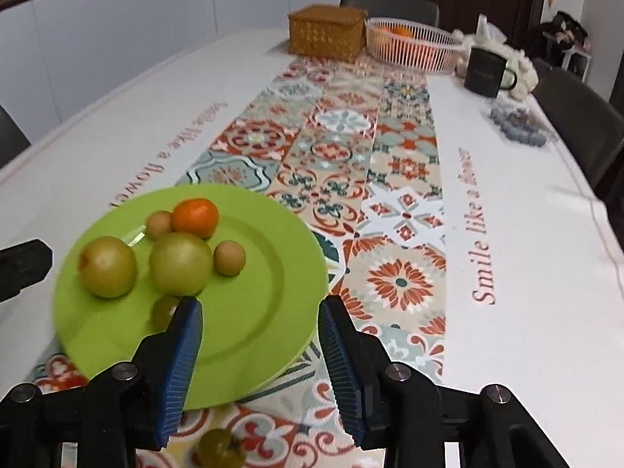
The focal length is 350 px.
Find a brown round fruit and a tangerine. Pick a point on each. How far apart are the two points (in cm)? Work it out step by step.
Brown round fruit: at (227, 254), depth: about 27.3 cm
Tangerine: at (193, 215), depth: about 29.2 cm
Difference across the image: about 4.3 cm
Depth difference = 29.2 - 27.3 = 1.9 cm
Distance = sqrt(difference across the image^2 + depth difference^2) = sqrt(4.3^2 + 1.9^2) = 4.7 cm
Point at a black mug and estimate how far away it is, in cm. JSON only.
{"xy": [485, 65], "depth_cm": 58.4}
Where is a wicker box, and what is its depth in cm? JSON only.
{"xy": [329, 31], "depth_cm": 69.5}
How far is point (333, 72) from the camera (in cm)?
67.3
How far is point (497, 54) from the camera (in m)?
0.58
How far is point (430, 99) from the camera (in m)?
0.58
